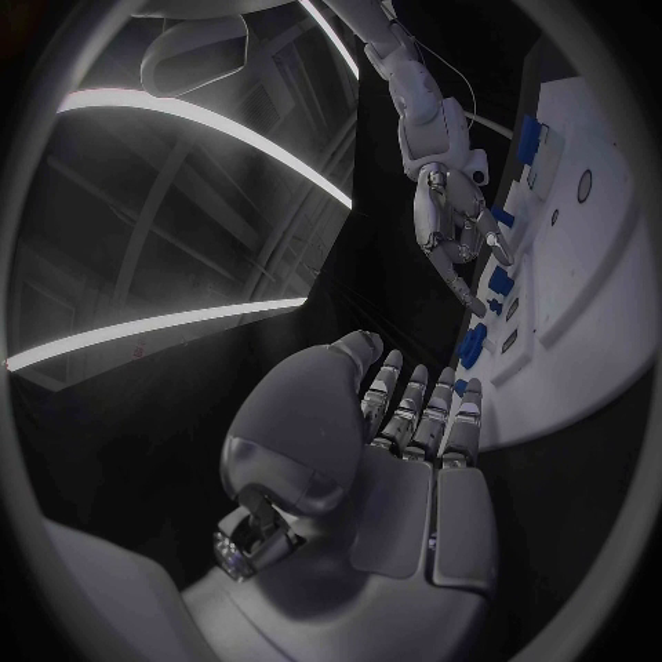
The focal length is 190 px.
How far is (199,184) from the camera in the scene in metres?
1.416

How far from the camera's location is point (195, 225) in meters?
1.577

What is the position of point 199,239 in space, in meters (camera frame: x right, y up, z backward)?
(-1.489, 0.821, -1.680)

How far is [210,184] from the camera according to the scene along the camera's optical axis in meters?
1.526

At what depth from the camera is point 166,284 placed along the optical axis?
1.572m

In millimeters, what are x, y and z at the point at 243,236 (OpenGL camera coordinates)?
(-1138, 959, -2100)

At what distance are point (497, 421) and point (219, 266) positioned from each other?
2.545 meters

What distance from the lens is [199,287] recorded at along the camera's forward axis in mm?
1910

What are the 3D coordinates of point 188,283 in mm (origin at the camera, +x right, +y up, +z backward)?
(-1690, 452, -1780)

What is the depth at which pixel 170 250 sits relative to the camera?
146.7 cm

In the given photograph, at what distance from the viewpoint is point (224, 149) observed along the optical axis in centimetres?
145.8

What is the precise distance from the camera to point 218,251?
192.8cm

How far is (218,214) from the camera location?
1735 mm
